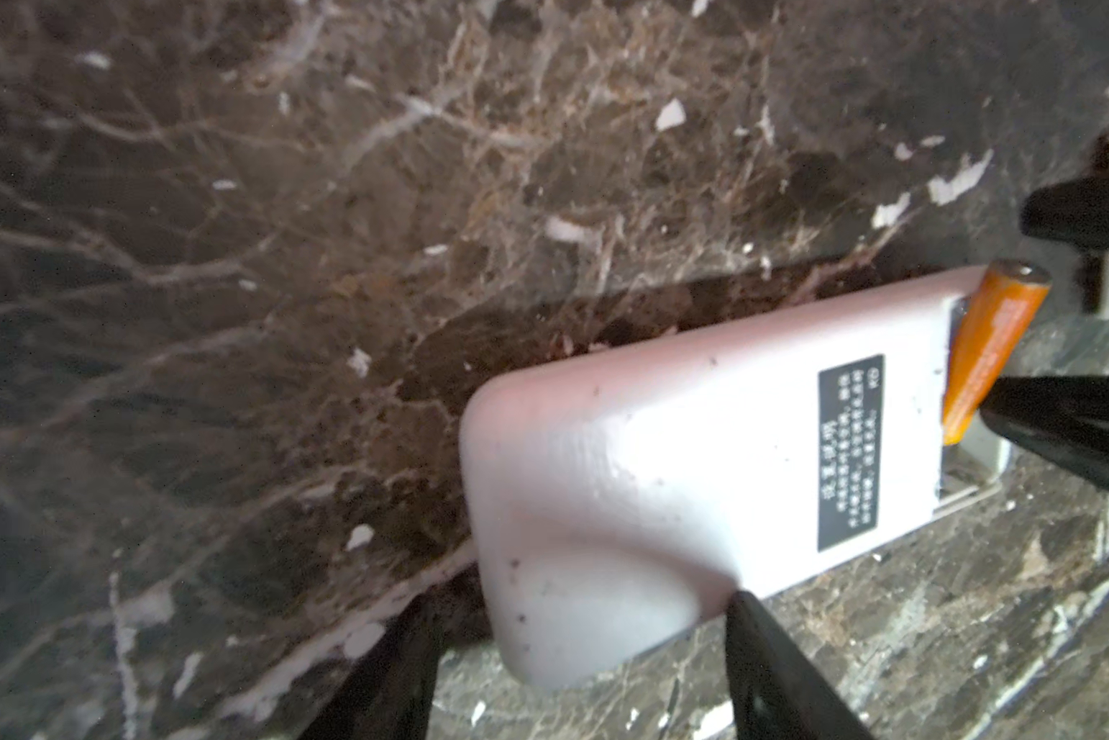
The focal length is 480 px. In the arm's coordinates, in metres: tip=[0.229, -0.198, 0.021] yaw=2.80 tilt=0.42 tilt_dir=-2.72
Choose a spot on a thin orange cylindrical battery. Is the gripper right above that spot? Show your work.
Thin orange cylindrical battery: at (1012, 289)
Going straight down, the gripper lands at: (573, 621)
Offset right in the image ≈ 0.087 m
Offset up in the image ≈ 0.060 m
Image right, in the arm's axes = (cos(yaw), sin(yaw)) = (cos(2.80), sin(2.80)) = (-0.942, 0.335)
Image up, in the arm's axes = (-sin(yaw), cos(yaw)) = (-0.335, -0.942)
Move = offset right × image right + offset up × image up = 0.087 × (-0.942, 0.335) + 0.060 × (-0.335, -0.942) = (-0.102, -0.027) m
New position = tip + move = (0.229, -0.198) + (-0.102, -0.027) = (0.127, -0.225) m
Distance to move = √((-0.102)² + (-0.027)²) = 0.106 m
Lined up (within 0.02 m)? 0.106 ≥ 0.02, so no
